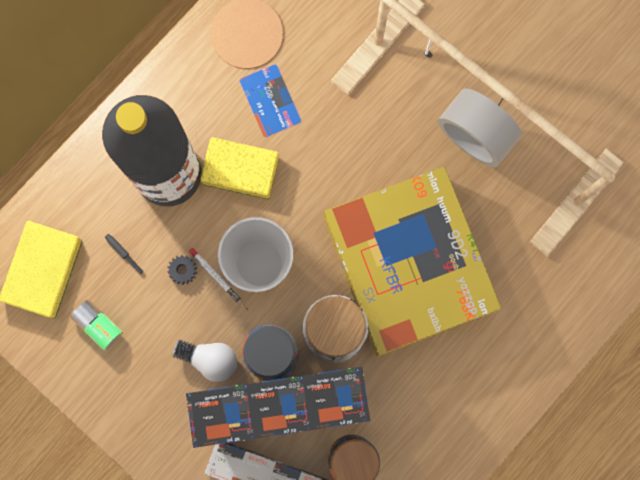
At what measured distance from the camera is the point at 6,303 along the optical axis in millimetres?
1486

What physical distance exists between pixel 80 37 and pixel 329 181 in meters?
0.659

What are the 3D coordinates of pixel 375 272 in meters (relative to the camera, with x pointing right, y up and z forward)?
(0.069, -0.040, 1.458)

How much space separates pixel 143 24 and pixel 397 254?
92.9 cm

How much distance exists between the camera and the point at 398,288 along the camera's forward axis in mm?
1456

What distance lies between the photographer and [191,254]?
4.984ft

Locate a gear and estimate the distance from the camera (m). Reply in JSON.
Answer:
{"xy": [179, 263], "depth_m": 1.505}

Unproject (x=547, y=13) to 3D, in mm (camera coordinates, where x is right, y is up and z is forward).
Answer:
(303, 302, 1568)

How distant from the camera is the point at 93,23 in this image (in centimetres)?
197.9

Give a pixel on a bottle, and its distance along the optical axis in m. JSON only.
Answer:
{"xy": [152, 150], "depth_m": 1.278}

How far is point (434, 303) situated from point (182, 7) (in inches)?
38.79

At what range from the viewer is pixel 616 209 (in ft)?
5.028

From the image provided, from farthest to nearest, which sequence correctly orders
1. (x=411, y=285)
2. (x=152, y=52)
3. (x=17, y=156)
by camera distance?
(x=17, y=156), (x=152, y=52), (x=411, y=285)

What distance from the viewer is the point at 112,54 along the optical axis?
7.081ft

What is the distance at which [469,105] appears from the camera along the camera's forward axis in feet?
4.686

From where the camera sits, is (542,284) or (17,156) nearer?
(542,284)

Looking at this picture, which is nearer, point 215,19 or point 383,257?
point 383,257

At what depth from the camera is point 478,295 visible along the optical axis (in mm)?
1455

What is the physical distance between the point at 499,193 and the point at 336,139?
0.735 feet
